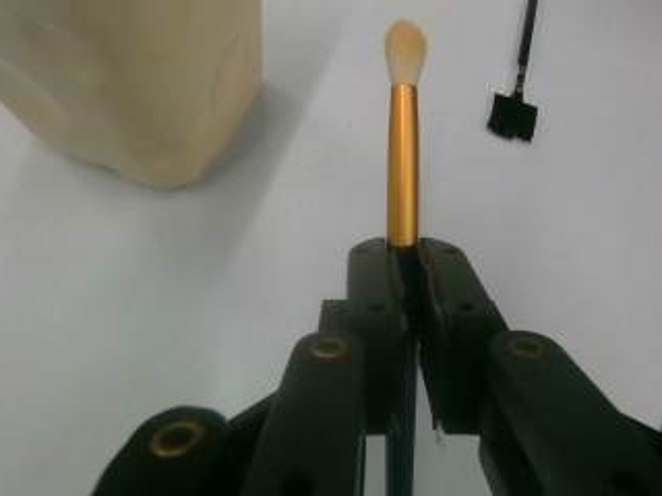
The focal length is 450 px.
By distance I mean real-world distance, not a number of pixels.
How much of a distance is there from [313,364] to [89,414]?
0.13 m

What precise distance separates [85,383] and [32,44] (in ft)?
0.36

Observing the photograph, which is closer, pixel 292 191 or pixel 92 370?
pixel 92 370

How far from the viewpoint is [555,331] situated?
190 mm

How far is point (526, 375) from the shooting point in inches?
2.42

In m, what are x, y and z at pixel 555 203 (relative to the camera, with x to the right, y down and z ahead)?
(0.111, -0.022, 0.213)

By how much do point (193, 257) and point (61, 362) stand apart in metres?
0.06

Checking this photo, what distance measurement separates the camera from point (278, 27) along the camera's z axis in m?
0.23

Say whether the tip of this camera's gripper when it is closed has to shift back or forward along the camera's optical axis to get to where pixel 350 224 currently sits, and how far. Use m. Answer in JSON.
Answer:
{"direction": "forward", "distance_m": 0.085}

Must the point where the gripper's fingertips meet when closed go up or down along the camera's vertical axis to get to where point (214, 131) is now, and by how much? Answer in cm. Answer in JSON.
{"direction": "up", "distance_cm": 5.0}

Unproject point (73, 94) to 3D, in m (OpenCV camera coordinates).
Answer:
(-0.075, -0.045, 0.135)

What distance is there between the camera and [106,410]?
16.1 cm

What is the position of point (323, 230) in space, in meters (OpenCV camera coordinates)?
(-0.003, -0.008, 0.194)

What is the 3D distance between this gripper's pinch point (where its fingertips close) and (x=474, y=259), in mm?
98

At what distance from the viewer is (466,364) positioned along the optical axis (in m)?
0.07

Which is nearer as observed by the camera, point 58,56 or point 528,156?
point 58,56

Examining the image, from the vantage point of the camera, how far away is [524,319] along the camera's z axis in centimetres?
19.0

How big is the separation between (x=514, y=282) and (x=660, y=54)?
193mm

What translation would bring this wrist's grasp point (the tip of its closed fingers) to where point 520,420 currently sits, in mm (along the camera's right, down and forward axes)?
(7, 16, -55)

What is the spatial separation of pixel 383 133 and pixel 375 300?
6.02 inches

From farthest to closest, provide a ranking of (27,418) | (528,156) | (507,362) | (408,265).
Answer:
(528,156)
(27,418)
(408,265)
(507,362)

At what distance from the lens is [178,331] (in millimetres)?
173

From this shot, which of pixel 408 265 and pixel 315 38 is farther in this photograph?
pixel 315 38

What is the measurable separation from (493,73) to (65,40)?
20.3cm

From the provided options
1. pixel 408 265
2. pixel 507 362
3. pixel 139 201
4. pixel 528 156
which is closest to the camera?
pixel 507 362

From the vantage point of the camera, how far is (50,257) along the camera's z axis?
0.584 ft

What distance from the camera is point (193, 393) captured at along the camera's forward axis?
166 millimetres
